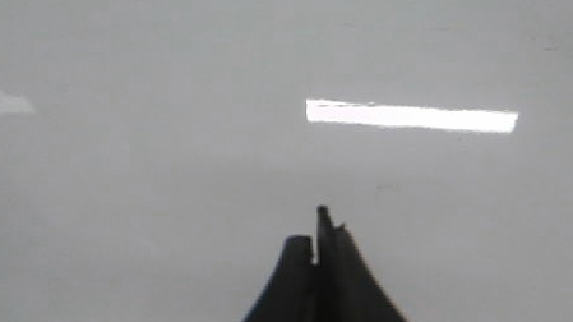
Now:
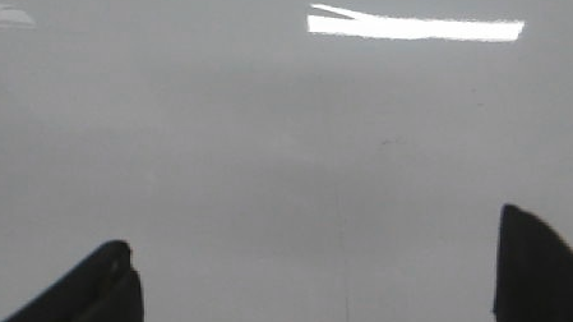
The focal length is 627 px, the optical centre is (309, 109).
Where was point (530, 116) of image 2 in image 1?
[512, 164]
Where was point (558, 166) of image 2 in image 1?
[539, 210]
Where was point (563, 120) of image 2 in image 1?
[542, 168]
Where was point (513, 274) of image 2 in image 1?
on the gripper
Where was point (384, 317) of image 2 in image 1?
out of view
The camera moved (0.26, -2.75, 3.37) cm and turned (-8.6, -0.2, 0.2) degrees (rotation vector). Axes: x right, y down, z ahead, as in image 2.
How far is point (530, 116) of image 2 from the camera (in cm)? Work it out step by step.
Match in image 1: (512, 164)
Lens distortion: small
Without the rotation = (512, 164) rotated by (8.6, 0.2, -0.2) degrees = (514, 69)
Parallax in y = 69 - 116 = -47 px
Pixels from centre = 69 - 109 = -40 px
Depth = (focal length · move down - pixels from centre · move ahead) / parallax = (627 · (-2.75) - (-40) · 3.37) / (-47) = (-1724.25 - (-134.8)) / (-47) = -1589.45 / (-47) = 33.8 cm
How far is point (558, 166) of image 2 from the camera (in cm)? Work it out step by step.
Match in image 1: (539, 210)
Lens distortion: small
Without the rotation = (539, 210) rotated by (8.6, 0.2, -0.2) degrees = (539, 114)
Parallax in y = 114 - 166 = -52 px
Pixels from centre = 114 - 109 = 5 px
Depth = (focal length · move down - pixels from centre · move ahead) / parallax = (627 · (-2.75) - 5 · 3.37) / (-52) = (-1724.25 - 16.85) / (-52) = -1741.1 / (-52) = 33.5 cm
